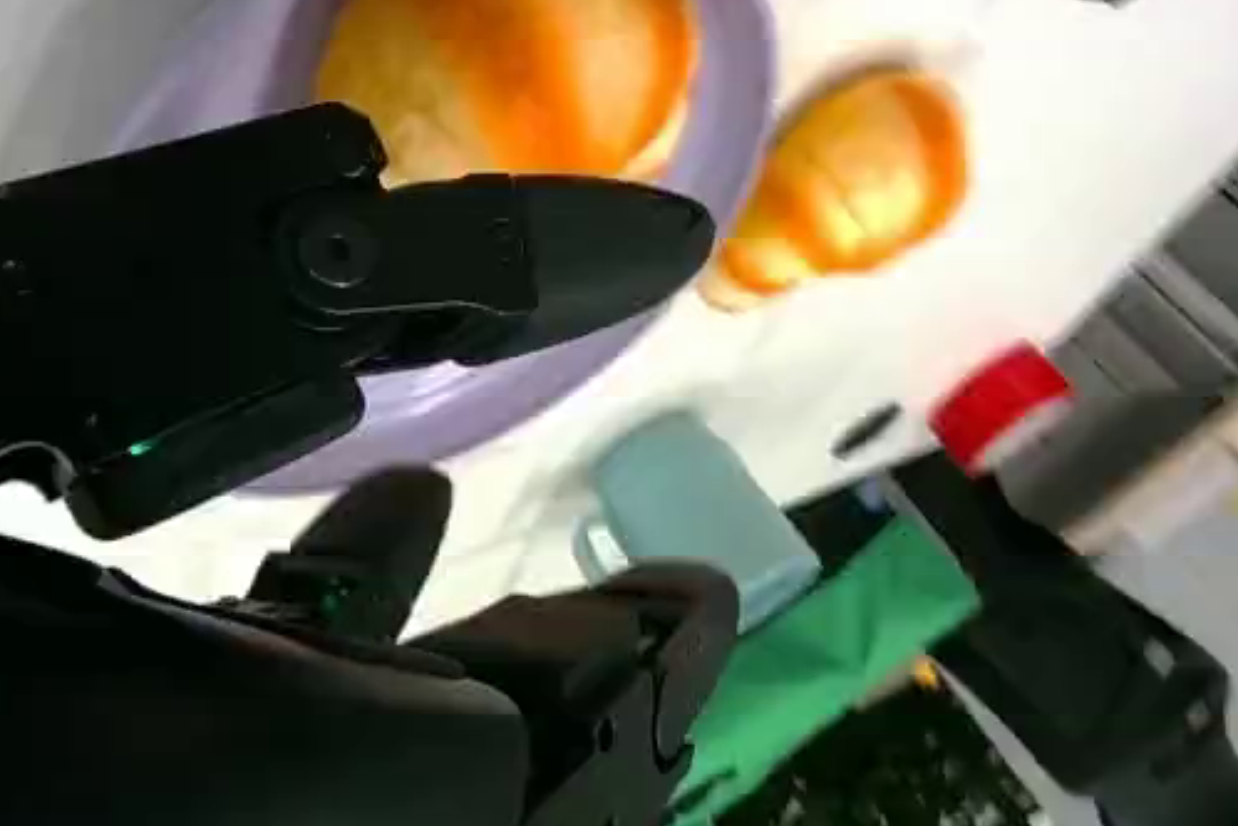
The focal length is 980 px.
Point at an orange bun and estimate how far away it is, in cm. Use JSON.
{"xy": [517, 40], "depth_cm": 19.2}
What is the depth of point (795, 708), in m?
1.03
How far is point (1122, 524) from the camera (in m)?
1.73
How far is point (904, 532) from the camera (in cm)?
110.7
